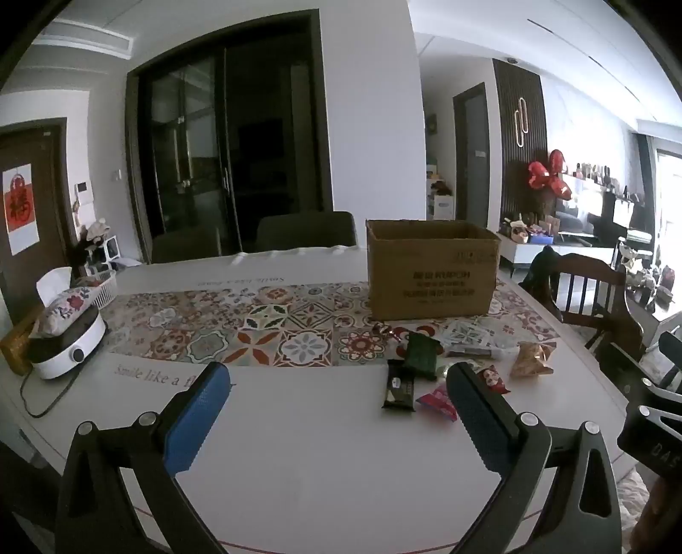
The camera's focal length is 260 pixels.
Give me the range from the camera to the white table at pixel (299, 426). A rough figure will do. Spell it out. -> twenty-seven centimetres
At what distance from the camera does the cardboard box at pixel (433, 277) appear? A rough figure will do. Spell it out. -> forty-two centimetres
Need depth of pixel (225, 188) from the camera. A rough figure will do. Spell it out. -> one hundred fifty-nine centimetres
